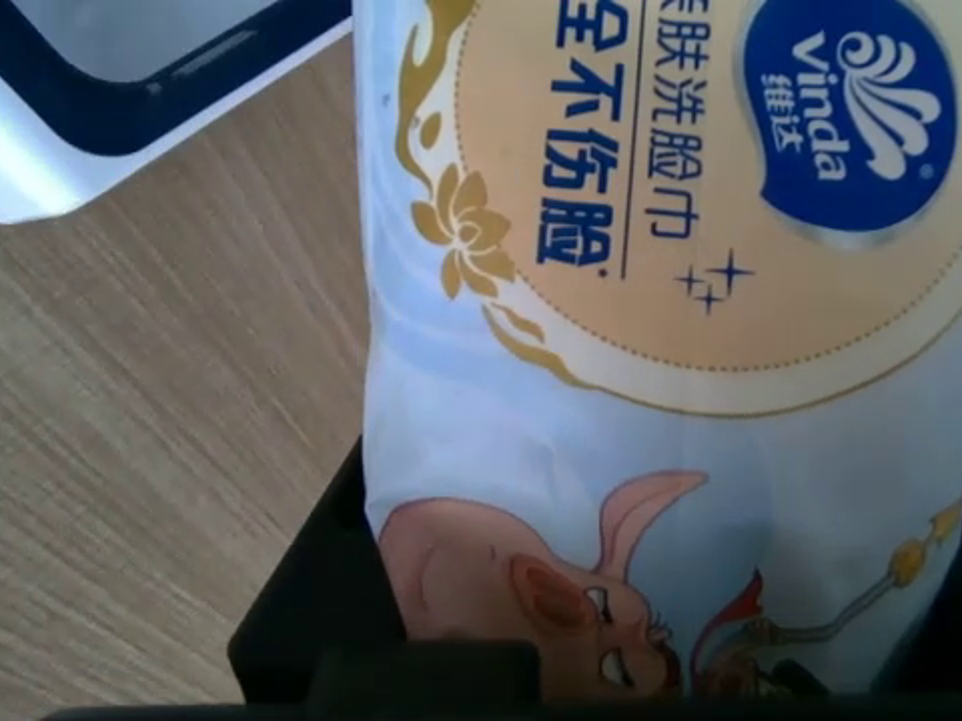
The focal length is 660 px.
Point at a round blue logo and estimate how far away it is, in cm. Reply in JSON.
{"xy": [848, 73], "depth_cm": 6.2}
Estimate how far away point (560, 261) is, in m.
0.065
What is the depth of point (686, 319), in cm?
6.6
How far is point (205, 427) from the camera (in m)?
0.223
